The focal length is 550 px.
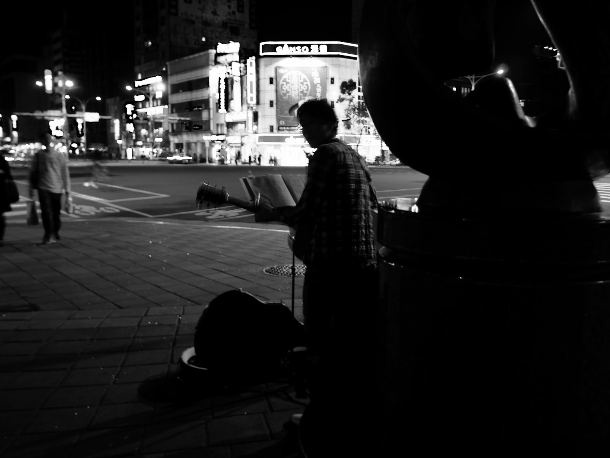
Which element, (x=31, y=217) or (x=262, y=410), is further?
(x=31, y=217)

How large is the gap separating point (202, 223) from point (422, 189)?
33.1 feet

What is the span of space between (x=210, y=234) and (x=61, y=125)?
58281mm

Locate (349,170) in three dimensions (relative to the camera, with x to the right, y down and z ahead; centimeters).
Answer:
(26, -34, 322)

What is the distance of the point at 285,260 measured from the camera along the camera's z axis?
320 inches

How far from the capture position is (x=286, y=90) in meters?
75.4

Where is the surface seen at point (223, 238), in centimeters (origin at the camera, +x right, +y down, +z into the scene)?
(-149, 17, 1008)

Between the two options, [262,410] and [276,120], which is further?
[276,120]

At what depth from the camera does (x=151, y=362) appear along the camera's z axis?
13.5 feet

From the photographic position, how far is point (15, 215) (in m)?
13.7

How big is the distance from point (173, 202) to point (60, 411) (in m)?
14.2

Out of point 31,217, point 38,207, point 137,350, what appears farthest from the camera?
point 38,207

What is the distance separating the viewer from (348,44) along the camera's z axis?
7651cm

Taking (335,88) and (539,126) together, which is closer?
(539,126)

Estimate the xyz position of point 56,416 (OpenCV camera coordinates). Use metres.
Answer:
(-1.47, 1.11, 3.26)

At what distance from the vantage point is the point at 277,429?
10.4 ft

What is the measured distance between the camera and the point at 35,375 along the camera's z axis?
3834mm

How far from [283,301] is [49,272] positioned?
11.0ft

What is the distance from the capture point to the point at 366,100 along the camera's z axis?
242 cm

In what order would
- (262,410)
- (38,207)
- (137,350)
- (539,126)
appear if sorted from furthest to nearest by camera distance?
(38,207)
(137,350)
(262,410)
(539,126)

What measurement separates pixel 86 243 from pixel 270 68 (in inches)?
2763

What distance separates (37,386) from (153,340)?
106 centimetres

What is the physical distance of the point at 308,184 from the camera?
3.13 m
